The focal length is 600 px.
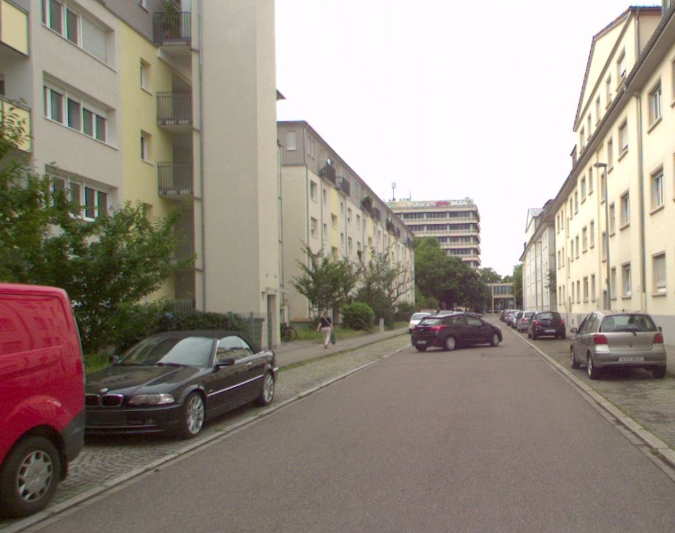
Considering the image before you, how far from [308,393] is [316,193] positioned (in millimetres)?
36701

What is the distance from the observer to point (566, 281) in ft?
147

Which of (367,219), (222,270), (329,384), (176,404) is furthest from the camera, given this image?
(367,219)

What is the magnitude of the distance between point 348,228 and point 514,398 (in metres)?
48.9

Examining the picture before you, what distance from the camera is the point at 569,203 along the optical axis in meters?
42.3

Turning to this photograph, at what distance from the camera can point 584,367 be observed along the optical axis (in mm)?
14379

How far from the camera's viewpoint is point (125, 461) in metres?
7.47

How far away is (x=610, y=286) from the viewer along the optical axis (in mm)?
26937

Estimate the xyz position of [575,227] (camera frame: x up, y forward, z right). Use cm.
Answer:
(280, 3972, 1670)

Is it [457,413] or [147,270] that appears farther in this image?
[147,270]

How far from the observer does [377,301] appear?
5365 cm

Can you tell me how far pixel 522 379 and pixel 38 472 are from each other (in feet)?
30.4

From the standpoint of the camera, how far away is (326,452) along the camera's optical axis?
6734 mm

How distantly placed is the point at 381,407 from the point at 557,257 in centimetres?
4482

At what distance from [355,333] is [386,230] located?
44.7 m

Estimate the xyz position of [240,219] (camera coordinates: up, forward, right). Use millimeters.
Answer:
(1758, 25368, -3562)

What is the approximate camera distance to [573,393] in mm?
10044

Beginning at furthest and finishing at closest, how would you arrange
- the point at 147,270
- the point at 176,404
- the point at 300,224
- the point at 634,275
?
the point at 300,224, the point at 634,275, the point at 147,270, the point at 176,404

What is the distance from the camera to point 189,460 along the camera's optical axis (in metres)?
7.10

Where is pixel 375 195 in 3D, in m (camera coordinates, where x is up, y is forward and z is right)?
(8.16, 71.73, 4.86)

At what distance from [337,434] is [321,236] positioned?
41303 mm

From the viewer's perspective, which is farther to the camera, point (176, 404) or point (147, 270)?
point (147, 270)

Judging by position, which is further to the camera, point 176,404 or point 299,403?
point 299,403
